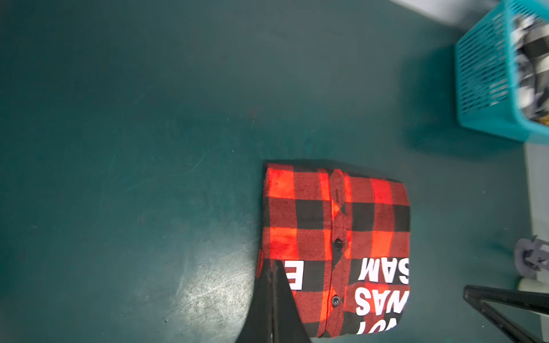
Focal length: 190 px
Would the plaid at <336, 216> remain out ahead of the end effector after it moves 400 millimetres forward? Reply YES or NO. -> NO
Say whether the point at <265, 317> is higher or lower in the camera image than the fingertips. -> In the camera image, the point at <265, 317> appears lower than the fingertips.
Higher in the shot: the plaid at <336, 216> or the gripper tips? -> The plaid at <336, 216> is higher in the shot.
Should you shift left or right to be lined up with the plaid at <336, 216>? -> The lateral correction needed for the plaid at <336, 216> is to the right.
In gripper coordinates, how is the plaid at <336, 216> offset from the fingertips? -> The hand-frame displacement from the fingertips to the plaid at <336, 216> is 94 millimetres right, 94 millimetres down and 155 millimetres forward.
